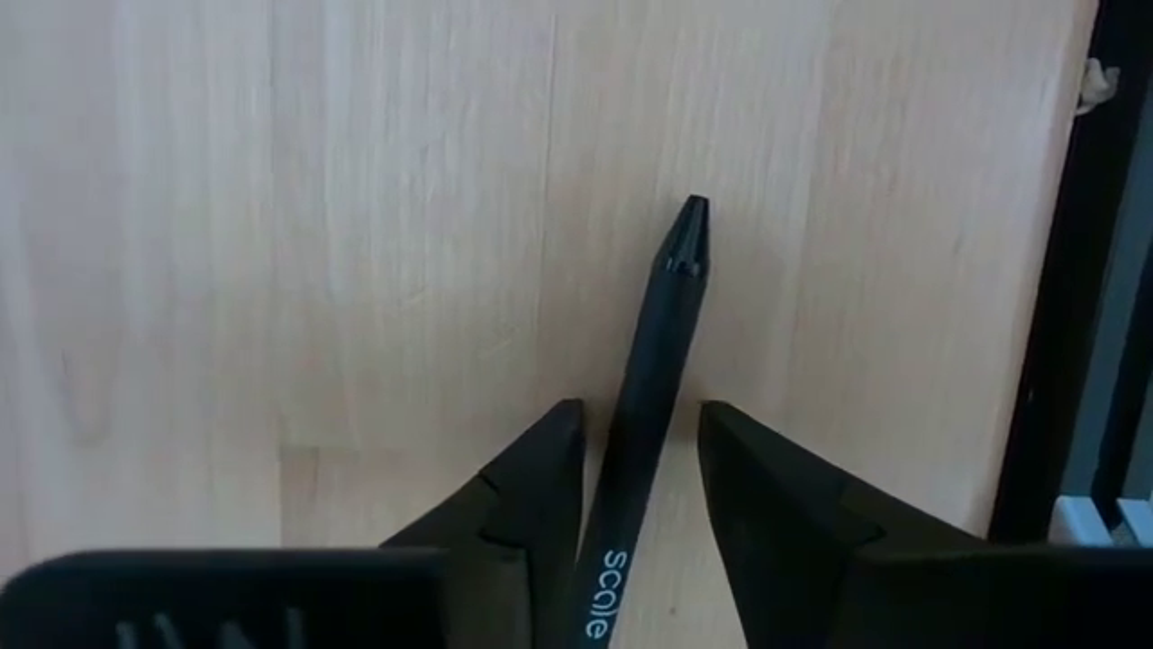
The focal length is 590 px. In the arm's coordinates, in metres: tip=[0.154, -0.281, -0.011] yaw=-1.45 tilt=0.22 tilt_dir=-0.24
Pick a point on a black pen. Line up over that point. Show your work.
Black pen: at (653, 361)
Where the gripper would land: (635, 431)
Offset right in the picture ≈ 0.002 m
Offset up in the picture ≈ 0.015 m
Picture right, in the arm's axes = (cos(yaw), sin(yaw)) = (cos(-1.45), sin(-1.45)) = (0.121, -0.993)
Picture up, in the arm's axes = (-sin(yaw), cos(yaw)) = (0.993, 0.121)
Move = offset right * picture right + offset up * picture up = 0.002 * (0.121, -0.993) + 0.015 * (0.993, 0.121) = (0.015, 0.000) m
New position = tip + move = (0.154, -0.281) + (0.015, 0.000) = (0.169, -0.281) m
Length of the move = sqrt(0.015^2 + 0.000^2) = 0.015 m
Lined up already (within 0.02 m)? 0.015 < 0.02, so yes
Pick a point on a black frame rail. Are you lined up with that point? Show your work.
Black frame rail: at (1065, 271)
Where the gripper would land: (635, 431)
Offset right in the picture ≈ 0.078 m
Offset up in the picture ≈ 0.030 m
Picture right, in the arm's axes = (cos(yaw), sin(yaw)) = (cos(-1.45), sin(-1.45)) = (0.121, -0.993)
Picture up, in the arm's axes = (-sin(yaw), cos(yaw)) = (0.993, 0.121)
Move = offset right * picture right + offset up * picture up = 0.078 * (0.121, -0.993) + 0.030 * (0.993, 0.121) = (0.039, -0.074) m
New position = tip + move = (0.154, -0.281) + (0.039, -0.074) = (0.193, -0.355) m
Length of the move = sqrt(0.039^2 + (-0.074)^2) = 0.084 m
Lined up (within 0.02 m)? 0.084 >= 0.02, so no
